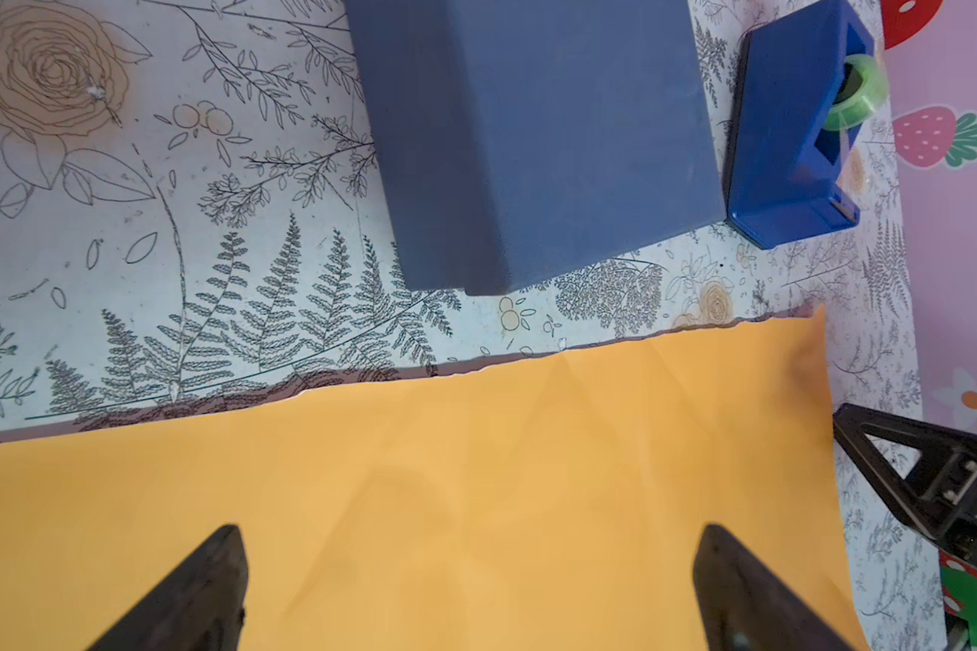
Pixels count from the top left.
[INFO] axial distance tip to the paper at (472, 520): 96 millimeters.
